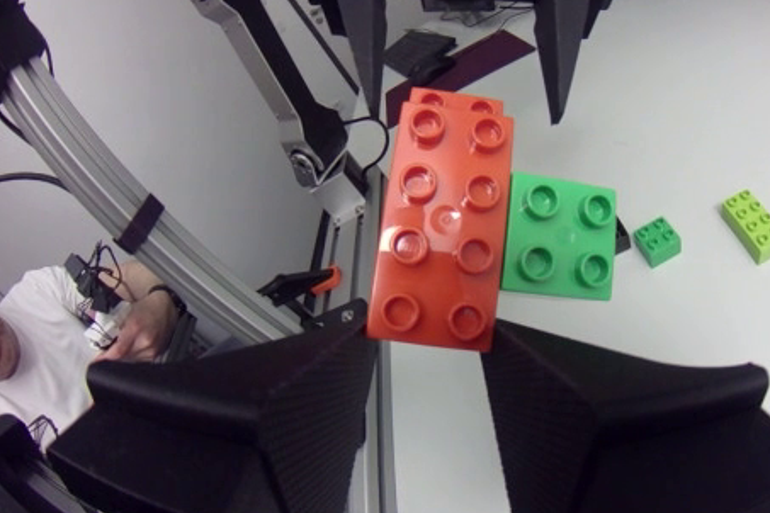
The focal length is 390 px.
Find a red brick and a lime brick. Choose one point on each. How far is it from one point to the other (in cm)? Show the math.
Red brick: pixel (441, 216), depth ≈ 9.6 cm
Lime brick: pixel (750, 221), depth ≈ 23.4 cm
Offset across the image ≈ 25.1 cm
Depth offset = 23.4 - 9.6 = 13.8 cm
Straight-line distance = √(offset across the image² + depth offset²) = √(25.1² + 13.8²) = 28.6 cm
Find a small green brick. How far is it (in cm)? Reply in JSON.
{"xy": [658, 242], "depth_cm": 27.7}
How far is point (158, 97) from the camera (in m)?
1.15
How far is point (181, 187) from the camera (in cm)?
122.4
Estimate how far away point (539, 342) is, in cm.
7.1
